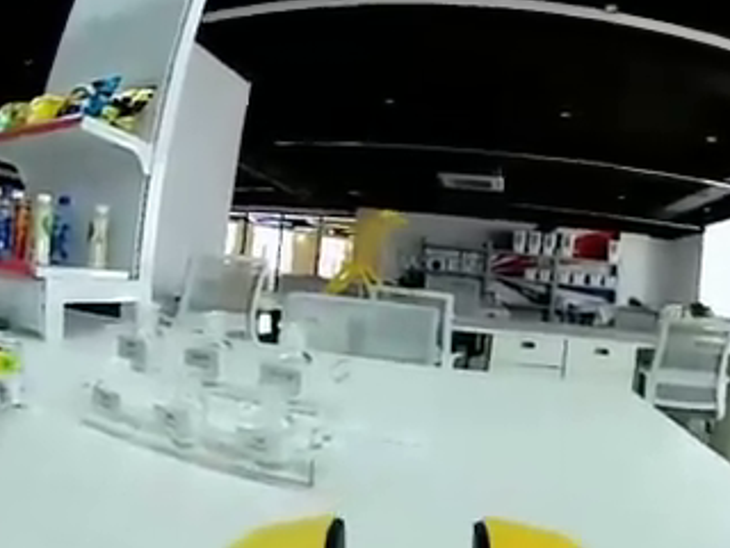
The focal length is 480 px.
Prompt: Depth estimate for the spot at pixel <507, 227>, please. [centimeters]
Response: The depth is 505.1 cm.

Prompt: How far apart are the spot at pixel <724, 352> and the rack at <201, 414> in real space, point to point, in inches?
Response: ~101.7 in

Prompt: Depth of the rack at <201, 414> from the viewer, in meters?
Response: About 0.504 m.

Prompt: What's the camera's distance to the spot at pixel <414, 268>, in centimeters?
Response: About 530.8 cm from the camera.

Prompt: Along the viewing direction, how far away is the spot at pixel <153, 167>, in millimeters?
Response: It's 1292 mm away.

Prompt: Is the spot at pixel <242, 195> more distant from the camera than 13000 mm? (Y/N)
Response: N

